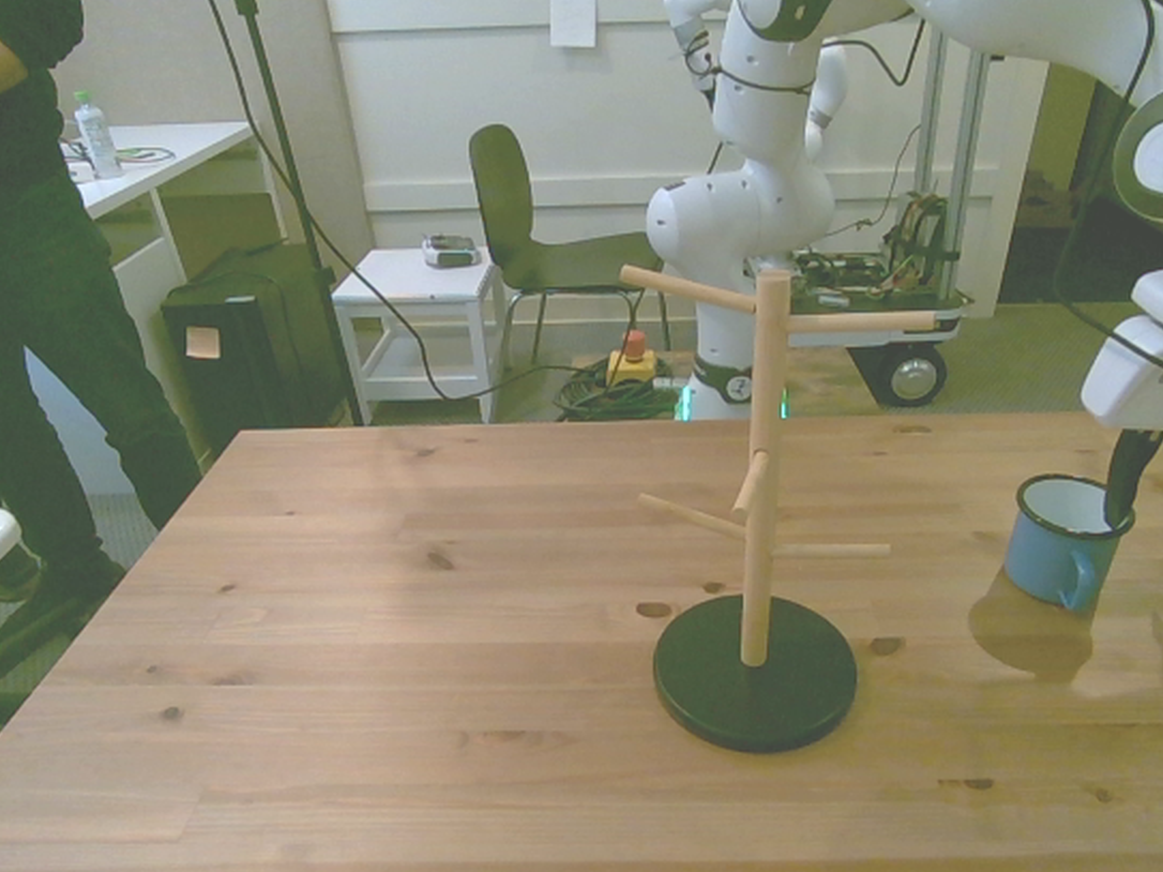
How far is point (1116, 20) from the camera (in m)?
0.654
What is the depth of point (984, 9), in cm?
64.5
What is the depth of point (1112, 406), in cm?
59.1
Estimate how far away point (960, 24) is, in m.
0.663
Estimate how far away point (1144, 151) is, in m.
0.567
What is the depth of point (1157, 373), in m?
0.580
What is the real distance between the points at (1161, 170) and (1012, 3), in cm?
18.8
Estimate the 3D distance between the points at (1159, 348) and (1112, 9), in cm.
29.6
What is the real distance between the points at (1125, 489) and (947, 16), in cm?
40.2
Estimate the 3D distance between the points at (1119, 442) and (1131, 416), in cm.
5.0
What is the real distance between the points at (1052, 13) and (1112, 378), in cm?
30.0
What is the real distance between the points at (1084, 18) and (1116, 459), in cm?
35.1
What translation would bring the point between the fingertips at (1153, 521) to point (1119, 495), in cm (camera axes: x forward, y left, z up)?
-3.0, 4.7, 2.2
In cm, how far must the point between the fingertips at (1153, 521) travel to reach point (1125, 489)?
6.2
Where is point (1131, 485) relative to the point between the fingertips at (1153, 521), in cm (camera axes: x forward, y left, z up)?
-3.6, 4.0, 3.0
